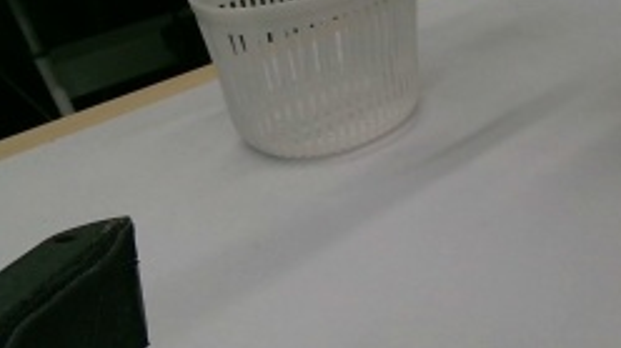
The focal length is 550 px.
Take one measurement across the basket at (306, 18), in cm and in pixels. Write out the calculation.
Physical span ≈ 12.0 cm
Edge pixels: (209, 46), (414, 46)
Apparent span = 414 − 209 = 205 px
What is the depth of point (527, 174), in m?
0.30
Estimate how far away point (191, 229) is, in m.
0.29
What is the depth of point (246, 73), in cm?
30.6
